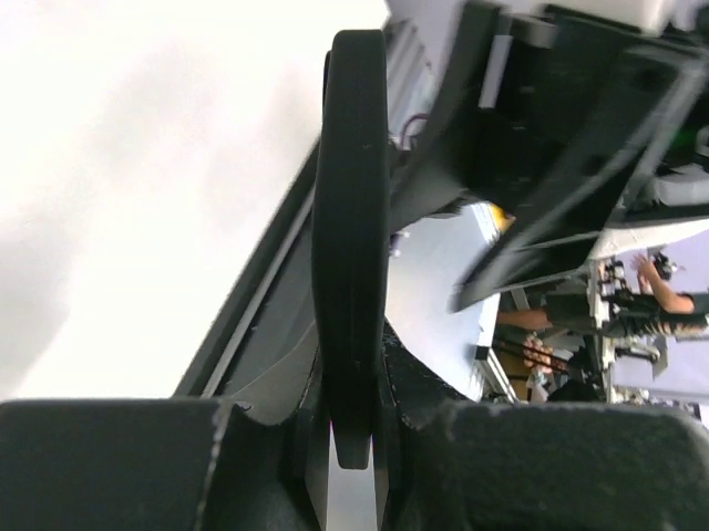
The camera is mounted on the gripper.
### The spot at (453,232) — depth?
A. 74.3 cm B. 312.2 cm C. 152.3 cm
A

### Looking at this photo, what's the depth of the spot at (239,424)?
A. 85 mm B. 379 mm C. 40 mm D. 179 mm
C

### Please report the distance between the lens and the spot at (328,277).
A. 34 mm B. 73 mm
B

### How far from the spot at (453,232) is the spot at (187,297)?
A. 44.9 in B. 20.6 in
B

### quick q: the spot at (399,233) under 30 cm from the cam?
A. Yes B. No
B

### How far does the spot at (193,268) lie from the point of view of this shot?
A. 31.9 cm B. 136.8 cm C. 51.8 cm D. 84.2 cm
A

